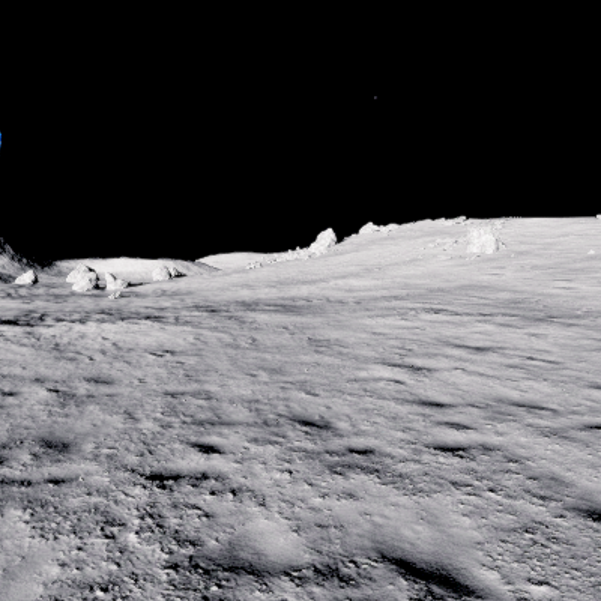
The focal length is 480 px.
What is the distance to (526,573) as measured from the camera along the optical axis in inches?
175

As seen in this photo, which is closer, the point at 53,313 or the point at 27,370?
the point at 27,370

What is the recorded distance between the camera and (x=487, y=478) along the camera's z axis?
635cm

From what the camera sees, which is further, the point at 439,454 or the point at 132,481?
the point at 439,454

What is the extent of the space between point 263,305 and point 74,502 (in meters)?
22.6

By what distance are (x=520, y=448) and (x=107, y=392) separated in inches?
320

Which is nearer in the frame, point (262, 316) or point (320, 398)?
point (320, 398)

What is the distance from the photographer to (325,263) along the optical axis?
51.7m

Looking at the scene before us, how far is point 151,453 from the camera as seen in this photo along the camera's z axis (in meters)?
7.22

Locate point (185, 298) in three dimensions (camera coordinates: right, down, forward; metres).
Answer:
(-9.20, -0.21, 38.17)

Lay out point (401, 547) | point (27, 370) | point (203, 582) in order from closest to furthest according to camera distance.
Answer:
point (203, 582) → point (401, 547) → point (27, 370)

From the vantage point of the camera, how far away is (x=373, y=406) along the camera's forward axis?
9.36m

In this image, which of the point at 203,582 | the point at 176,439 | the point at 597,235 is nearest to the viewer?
the point at 203,582

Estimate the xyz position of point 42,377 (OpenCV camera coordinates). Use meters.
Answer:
(-6.42, 1.92, 11.92)

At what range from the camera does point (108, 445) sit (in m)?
7.51

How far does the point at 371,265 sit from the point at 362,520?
137ft

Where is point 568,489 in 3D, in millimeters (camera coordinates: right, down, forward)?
(3274, 2298, 6067)

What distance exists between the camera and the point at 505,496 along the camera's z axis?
19.3ft

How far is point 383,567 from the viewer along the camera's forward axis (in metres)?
4.52

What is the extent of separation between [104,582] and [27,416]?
573 centimetres

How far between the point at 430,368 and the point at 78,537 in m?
9.10

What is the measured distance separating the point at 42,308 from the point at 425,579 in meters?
34.5

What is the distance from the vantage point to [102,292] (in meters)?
53.0
